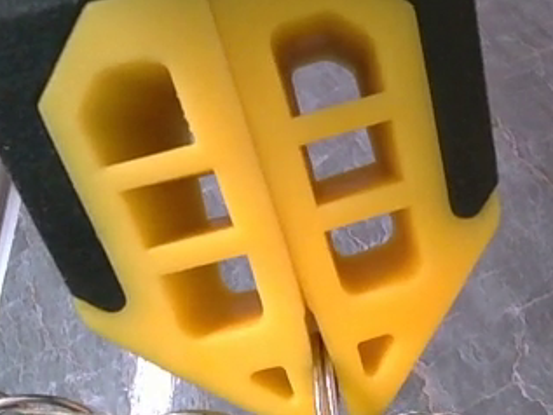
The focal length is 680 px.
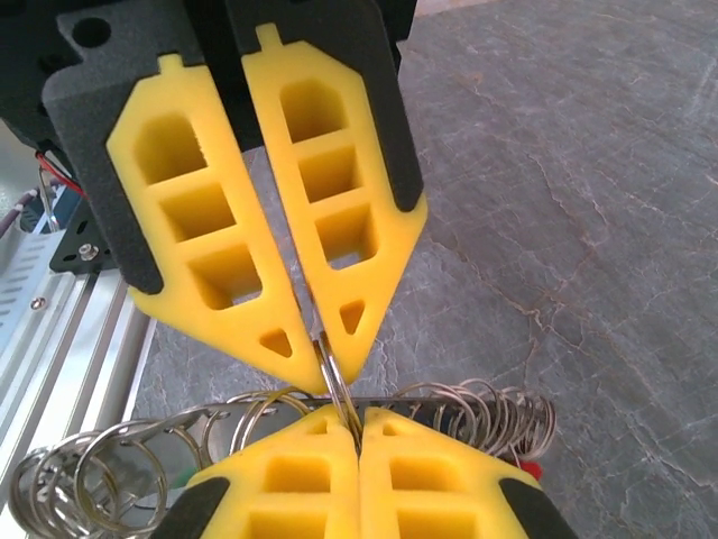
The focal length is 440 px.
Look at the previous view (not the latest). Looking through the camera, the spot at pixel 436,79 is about 7.4 cm away.
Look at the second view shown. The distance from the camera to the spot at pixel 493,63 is 44.0 cm.
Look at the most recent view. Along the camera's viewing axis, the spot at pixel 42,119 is 9.6 cm out.
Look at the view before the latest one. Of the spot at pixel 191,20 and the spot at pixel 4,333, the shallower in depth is the spot at pixel 191,20.
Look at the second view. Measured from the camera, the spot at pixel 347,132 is 8.0 cm away.
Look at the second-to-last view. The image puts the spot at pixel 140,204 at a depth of 8.1 cm.
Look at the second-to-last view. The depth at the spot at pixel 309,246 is 8.2 cm.
